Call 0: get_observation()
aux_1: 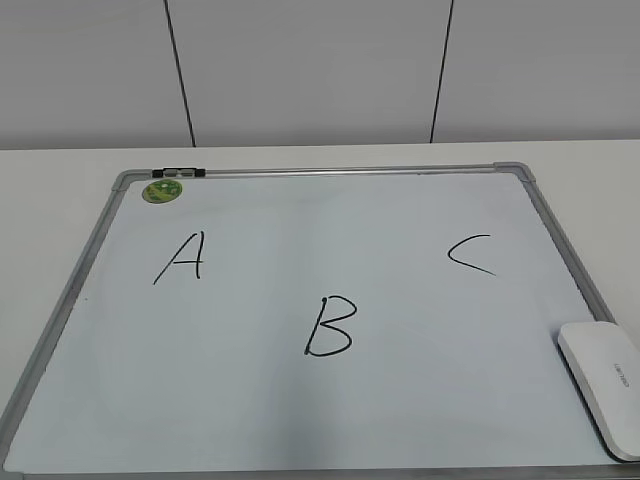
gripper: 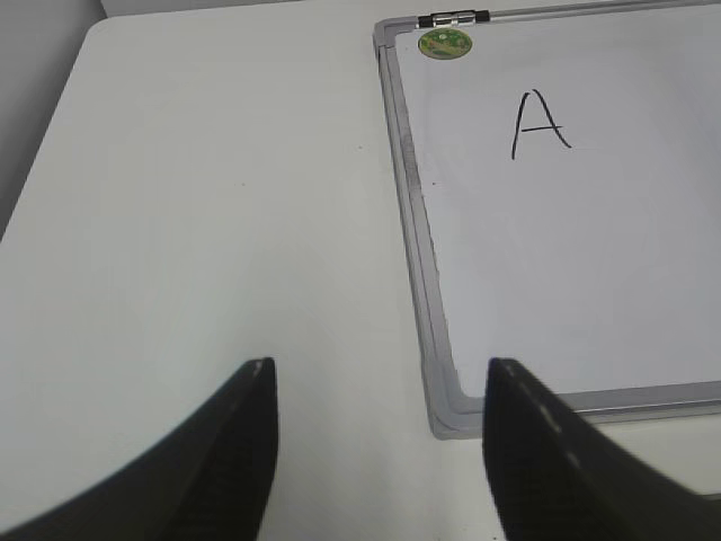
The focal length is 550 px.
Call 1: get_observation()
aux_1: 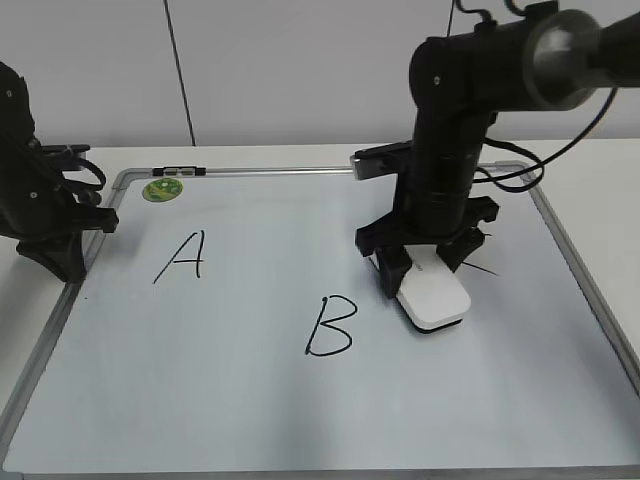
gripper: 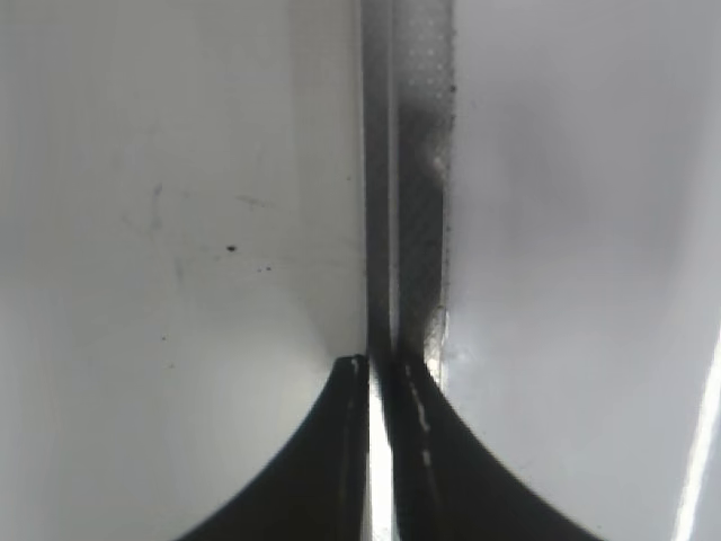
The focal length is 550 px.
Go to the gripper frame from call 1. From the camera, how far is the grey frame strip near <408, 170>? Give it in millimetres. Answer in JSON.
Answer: {"estimate_mm": 107}
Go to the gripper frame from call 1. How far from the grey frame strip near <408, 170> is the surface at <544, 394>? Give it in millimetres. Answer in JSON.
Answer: {"estimate_mm": 60}
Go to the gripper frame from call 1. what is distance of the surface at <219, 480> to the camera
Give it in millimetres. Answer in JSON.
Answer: {"estimate_mm": 139}
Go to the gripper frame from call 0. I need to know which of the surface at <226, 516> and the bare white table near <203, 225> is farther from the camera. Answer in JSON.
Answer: {"estimate": "bare white table near <203, 225>"}
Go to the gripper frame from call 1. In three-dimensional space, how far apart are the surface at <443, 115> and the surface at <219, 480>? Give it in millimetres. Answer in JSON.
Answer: {"estimate_mm": 103}
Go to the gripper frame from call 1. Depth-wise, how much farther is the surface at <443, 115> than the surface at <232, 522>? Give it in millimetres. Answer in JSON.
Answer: {"estimate_mm": 39}
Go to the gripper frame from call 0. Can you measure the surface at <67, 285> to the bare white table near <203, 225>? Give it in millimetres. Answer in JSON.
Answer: {"estimate_mm": 110}
